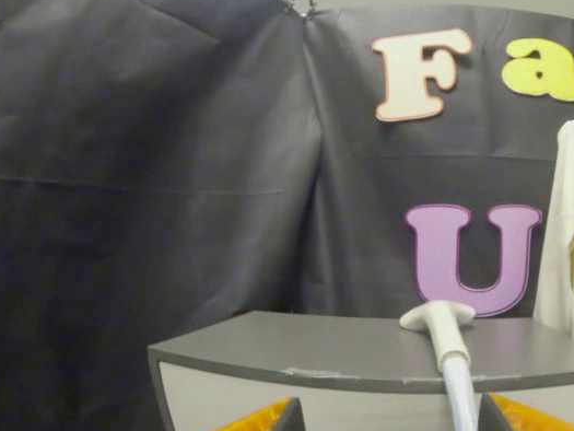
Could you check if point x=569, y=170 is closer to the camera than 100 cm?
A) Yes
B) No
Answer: A
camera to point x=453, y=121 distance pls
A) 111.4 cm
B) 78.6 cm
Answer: B
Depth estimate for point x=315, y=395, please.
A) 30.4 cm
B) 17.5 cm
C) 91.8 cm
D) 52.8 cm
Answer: A
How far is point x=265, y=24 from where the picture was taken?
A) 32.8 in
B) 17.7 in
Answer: A
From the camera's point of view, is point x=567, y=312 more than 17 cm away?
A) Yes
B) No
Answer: A
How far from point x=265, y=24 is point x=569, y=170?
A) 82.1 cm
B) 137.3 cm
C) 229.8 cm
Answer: A
